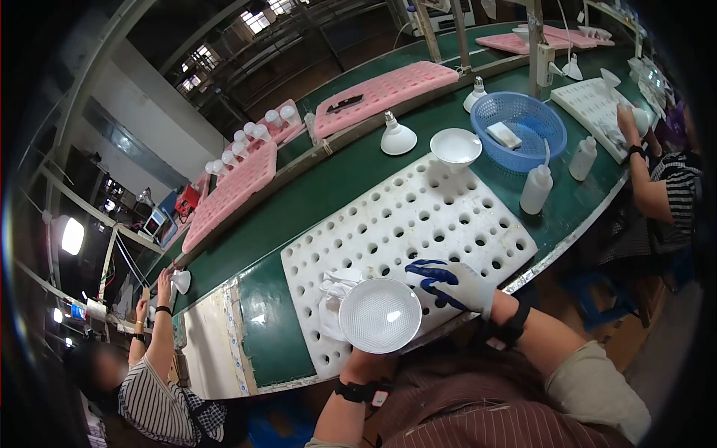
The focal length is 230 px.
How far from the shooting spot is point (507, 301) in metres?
0.282

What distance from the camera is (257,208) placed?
0.817m

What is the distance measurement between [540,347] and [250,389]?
715 millimetres

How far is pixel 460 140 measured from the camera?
0.492 meters

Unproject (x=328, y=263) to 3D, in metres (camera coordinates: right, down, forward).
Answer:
(-0.075, 0.078, 0.546)

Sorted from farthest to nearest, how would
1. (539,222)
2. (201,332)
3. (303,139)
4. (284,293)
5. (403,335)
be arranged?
(303,139)
(201,332)
(284,293)
(539,222)
(403,335)

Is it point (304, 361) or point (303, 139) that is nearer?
point (304, 361)

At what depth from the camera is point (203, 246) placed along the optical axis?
860mm

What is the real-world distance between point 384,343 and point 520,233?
361 millimetres

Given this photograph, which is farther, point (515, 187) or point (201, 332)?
point (201, 332)

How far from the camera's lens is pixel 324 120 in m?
0.739

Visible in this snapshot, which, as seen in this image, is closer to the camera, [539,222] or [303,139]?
[539,222]

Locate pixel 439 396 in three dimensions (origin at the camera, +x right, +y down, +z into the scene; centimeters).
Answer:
(14.8, 30.5, 32.4)

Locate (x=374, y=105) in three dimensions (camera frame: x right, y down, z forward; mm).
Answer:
(49, -412, 672)

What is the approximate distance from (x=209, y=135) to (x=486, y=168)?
2.391 m

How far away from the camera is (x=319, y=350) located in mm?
456

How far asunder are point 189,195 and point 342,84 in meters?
1.023

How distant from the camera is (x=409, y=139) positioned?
2.124 feet

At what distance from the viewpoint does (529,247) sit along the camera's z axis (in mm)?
380

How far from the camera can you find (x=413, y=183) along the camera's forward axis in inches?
21.90

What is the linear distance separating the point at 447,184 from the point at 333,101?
66.4 cm

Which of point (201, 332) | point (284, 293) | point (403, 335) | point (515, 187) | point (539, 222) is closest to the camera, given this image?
point (403, 335)

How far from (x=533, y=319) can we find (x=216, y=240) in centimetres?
104.8
